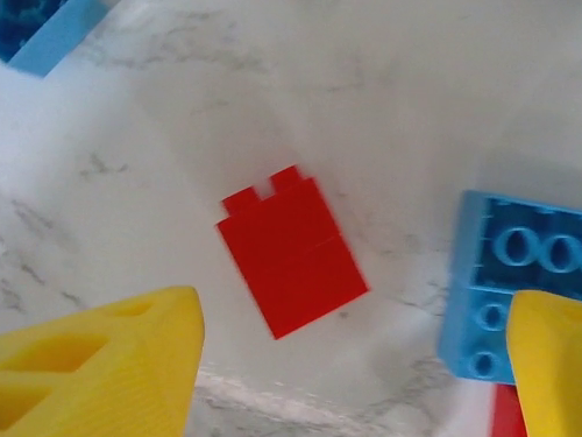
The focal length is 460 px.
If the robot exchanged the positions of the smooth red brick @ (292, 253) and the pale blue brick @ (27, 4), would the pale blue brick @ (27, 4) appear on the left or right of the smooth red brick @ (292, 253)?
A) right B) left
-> A
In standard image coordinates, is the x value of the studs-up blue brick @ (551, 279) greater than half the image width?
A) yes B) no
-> A
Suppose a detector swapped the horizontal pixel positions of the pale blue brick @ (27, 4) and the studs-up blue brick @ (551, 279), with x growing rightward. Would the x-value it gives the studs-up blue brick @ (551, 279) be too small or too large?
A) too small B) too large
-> A
